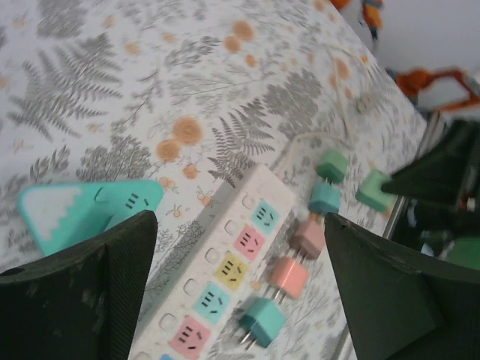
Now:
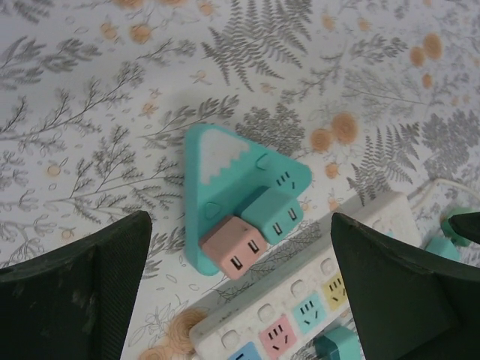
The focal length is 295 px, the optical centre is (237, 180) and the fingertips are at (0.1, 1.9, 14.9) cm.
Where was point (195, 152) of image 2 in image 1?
[25, 217]
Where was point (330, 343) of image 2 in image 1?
[249, 318]
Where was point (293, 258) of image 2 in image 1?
[183, 262]
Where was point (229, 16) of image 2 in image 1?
[27, 79]
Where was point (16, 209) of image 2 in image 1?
out of view
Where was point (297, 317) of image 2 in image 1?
[201, 312]
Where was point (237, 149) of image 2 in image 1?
[69, 196]
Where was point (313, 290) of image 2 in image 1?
[208, 282]
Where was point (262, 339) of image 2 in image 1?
[175, 346]
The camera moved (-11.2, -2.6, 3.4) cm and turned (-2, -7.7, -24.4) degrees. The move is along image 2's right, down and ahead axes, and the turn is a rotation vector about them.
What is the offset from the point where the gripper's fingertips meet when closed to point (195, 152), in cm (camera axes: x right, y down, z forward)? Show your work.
Match in image 1: (25, 217)
Lens distortion: small
Corrected for the turn = (25, 217) rotated by (2, 7.7, 24.4) degrees = (84, 129)
Disparity in x = 84 − 195 = -111 px
Pixels from centre = 84 − 237 = -153 px
Depth = (focal length × move right − pixels from centre × move ahead) ÷ disparity = (295 × (-11.2) − (-153) × 3.4) ÷ (-111) = (-3304 − (-520.2)) ÷ (-111) = -2783.8 ÷ (-111) = 25.1 cm
Right of the camera = (x − centre x) × depth ÷ focal length = (195 − 237) × 25.1 ÷ 295 = -3.6 cm
Down from the camera = (y − centre y) × depth ÷ focal length = (152 − 180) × 25.1 ÷ 295 = -2.4 cm
From the fingertips = (right, down, depth) − fingertips = (-3.6, -2.4, 25.1) − (0.1, 1.9, 14.9) = (-3.7, -4.3, 10.2) cm
Between the fingers? no
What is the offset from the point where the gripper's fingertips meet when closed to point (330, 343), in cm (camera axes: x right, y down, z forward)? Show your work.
Match in image 1: (249, 318)
Lens distortion: small
Corrected for the turn = (249, 318) rotated by (2, 7.7, 24.4) degrees = (232, 307)
Disparity in x = 232 − 330 = -98 px
Pixels from centre = 232 − 237 = -5 px
Depth = (focal length × move right − pixels from centre × move ahead) ÷ disparity = (295 × (-11.2) − (-5) × 3.4) ÷ (-98) = (-3304 − (-17)) ÷ (-98) = -3287 ÷ (-98) = 33.5 cm
Right of the camera ≈ 10.7 cm
Down from the camera ≈ 18.7 cm
From the fingertips = (right, down, depth) − fingertips = (10.7, 18.7, 33.5) − (0.1, 1.9, 14.9) = (10.6, 16.8, 18.6) cm
Between the fingers? no
